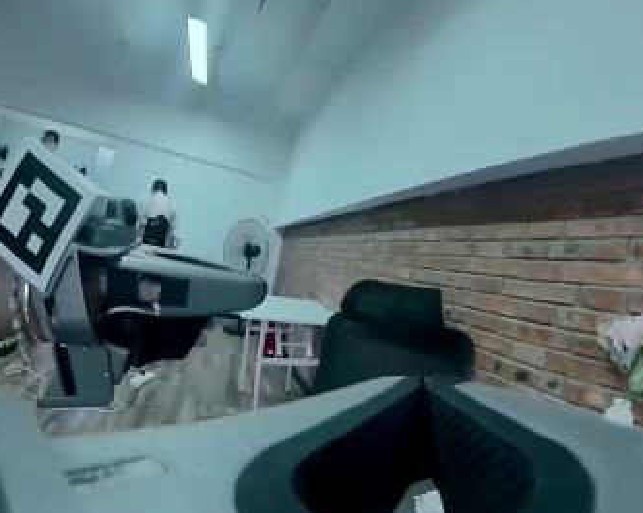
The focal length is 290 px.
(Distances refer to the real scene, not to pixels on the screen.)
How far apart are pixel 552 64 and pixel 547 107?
0.467 feet

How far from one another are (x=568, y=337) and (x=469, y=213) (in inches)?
21.92

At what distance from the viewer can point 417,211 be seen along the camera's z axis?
1.28 metres

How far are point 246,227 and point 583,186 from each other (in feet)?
12.67

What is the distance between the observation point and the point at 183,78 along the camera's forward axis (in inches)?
156.33

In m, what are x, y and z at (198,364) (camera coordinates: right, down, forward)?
(-1.089, 0.919, 2.578)

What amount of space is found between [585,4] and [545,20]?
146 millimetres

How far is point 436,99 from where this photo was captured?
1.04 metres

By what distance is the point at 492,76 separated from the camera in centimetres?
73.9

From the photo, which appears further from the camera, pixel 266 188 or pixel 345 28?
pixel 266 188

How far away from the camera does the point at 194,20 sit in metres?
2.31

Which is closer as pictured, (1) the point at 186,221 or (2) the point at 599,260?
(2) the point at 599,260

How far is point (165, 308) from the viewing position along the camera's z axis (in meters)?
0.20

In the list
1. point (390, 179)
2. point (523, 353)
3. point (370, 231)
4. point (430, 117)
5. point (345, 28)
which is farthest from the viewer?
point (345, 28)

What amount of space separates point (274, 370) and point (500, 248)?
93.12 inches

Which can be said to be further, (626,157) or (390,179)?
(390,179)

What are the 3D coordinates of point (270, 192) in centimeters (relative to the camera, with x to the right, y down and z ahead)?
(-76.5, -91.0, 437.2)

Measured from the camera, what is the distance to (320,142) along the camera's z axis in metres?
2.85

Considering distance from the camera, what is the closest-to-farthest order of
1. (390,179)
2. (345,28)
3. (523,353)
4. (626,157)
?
(626,157) → (523,353) → (390,179) → (345,28)

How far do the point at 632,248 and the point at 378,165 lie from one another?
1.21 metres

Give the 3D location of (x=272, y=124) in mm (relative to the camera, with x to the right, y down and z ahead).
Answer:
(-833, -1968, 4396)

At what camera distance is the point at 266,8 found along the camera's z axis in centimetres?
228.0

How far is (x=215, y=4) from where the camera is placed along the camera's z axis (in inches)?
92.12
